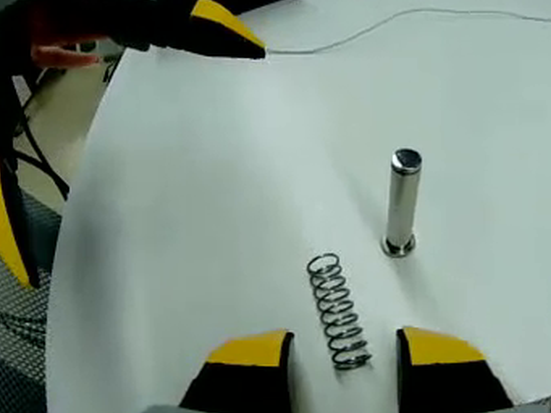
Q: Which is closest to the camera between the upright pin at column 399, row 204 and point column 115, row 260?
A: The upright pin at column 399, row 204.
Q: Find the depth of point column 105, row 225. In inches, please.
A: 8.4in.
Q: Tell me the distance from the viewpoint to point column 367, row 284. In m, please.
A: 0.150m.
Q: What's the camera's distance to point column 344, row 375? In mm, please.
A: 126mm.
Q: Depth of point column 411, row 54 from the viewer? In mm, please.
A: 283mm.
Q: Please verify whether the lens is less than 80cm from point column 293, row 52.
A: Yes.
